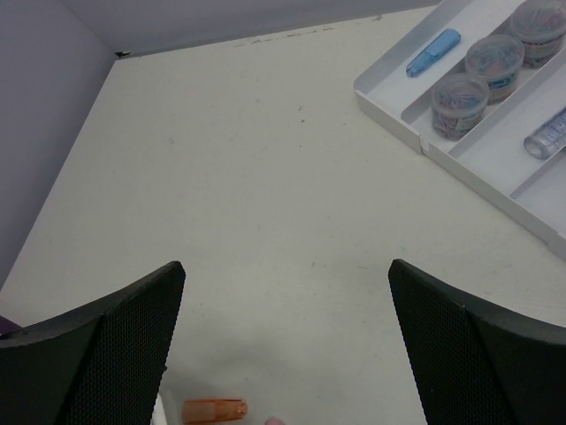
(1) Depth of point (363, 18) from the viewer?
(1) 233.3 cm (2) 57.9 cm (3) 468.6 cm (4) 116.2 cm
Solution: 2
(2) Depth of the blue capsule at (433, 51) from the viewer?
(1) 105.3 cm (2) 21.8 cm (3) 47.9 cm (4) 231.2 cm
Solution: 3
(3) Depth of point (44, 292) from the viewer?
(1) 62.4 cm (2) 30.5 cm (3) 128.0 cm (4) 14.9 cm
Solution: 1
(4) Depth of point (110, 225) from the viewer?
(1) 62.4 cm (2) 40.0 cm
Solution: 1
